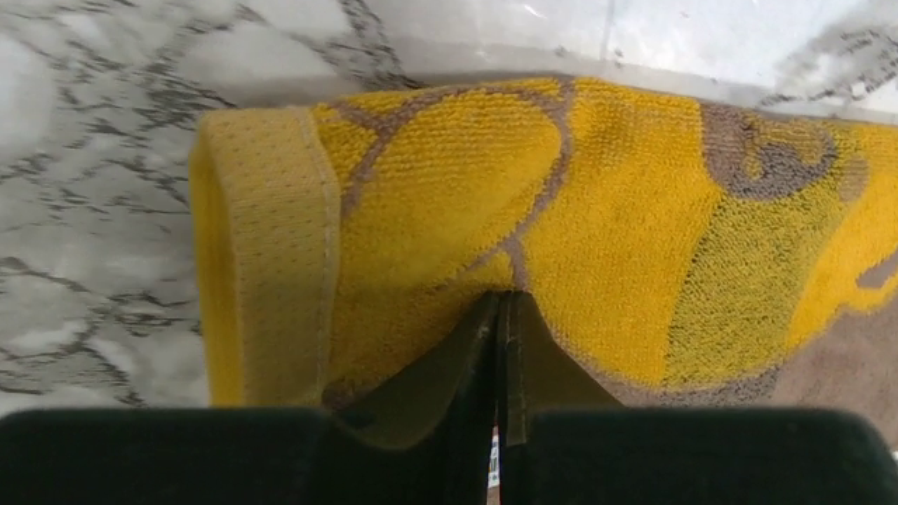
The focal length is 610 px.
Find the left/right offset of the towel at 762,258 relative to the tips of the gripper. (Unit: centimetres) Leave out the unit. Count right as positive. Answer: 7.5
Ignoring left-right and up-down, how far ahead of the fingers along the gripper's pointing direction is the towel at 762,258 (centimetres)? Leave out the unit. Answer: 2.4
